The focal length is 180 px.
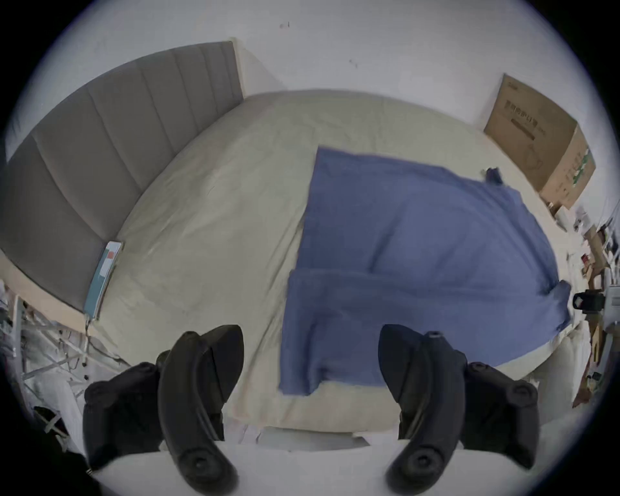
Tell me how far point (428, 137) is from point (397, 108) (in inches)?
12.03

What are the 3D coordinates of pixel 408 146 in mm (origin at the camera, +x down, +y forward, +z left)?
(-261, 377, -250)

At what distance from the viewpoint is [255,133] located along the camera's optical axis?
0.417m

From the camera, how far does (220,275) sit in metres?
0.212

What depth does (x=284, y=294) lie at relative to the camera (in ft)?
0.656

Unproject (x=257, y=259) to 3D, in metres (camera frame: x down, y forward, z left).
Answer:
(0.013, 0.223, 0.066)

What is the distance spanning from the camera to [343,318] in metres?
0.186

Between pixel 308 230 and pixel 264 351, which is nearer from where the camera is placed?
pixel 264 351

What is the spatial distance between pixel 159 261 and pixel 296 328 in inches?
9.27

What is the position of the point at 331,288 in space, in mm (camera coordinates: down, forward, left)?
(44, 200, -23)

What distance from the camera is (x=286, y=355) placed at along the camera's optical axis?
0.164 meters

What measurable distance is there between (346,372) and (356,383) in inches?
0.67

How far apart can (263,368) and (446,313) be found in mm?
220

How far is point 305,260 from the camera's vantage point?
220mm

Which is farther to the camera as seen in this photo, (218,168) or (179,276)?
(218,168)

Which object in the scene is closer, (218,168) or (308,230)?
(308,230)

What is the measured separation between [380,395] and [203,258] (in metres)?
0.271

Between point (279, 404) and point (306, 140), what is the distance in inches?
18.54

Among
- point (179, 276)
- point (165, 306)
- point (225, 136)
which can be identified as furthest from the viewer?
point (225, 136)

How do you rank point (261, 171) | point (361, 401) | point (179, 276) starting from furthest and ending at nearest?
point (261, 171) > point (179, 276) > point (361, 401)

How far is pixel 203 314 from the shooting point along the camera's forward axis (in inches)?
7.33

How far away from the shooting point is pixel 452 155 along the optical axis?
37.8cm

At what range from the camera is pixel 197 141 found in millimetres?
448
